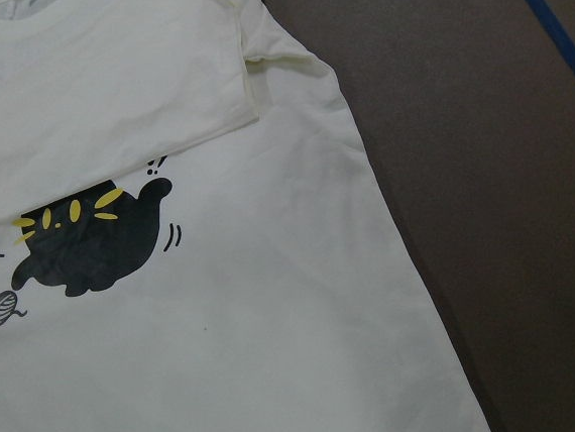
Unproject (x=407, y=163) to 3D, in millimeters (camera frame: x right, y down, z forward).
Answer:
(80, -35, 313)

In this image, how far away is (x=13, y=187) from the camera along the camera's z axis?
41.5 cm

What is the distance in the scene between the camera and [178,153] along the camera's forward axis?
374 millimetres

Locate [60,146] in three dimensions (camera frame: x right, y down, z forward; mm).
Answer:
(-202, -61, 414)

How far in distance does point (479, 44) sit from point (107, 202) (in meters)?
0.304

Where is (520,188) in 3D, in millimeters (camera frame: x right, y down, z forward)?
(141, -17, 285)

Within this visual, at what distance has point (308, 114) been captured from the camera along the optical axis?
345mm

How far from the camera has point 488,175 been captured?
0.293m

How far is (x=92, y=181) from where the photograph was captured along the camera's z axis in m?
0.391

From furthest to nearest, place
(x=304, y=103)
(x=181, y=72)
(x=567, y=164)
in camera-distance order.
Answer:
(x=181, y=72)
(x=304, y=103)
(x=567, y=164)

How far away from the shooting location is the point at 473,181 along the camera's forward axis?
0.969 ft

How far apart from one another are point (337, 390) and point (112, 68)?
33.7 centimetres

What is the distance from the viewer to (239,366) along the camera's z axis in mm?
307

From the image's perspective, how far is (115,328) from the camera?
0.345m

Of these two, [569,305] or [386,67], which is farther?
[386,67]

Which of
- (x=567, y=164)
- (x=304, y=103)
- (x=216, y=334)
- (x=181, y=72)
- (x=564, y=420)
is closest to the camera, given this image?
(x=564, y=420)

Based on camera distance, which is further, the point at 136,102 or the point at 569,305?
the point at 136,102

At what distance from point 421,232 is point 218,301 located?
0.145 m

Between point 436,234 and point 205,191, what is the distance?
170 mm

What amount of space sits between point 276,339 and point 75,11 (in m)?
0.389

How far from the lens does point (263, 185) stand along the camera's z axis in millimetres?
340

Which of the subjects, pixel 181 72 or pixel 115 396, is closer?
pixel 115 396

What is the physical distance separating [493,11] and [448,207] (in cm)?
14.4
